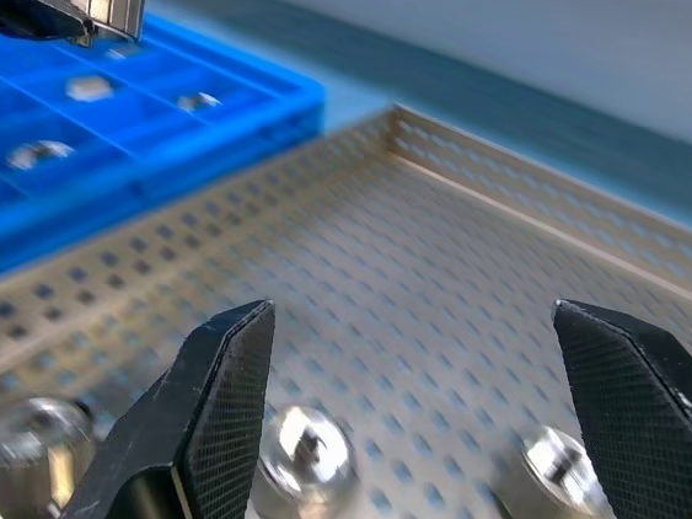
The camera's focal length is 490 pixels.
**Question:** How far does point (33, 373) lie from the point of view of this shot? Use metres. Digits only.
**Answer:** 0.203

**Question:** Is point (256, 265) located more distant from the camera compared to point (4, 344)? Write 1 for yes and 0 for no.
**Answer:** 1

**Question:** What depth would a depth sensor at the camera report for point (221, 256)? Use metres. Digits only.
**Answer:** 0.274

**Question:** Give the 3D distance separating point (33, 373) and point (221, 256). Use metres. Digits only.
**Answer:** 0.105

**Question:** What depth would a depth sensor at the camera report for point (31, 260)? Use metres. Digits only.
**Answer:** 0.206

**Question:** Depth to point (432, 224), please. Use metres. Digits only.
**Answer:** 0.317

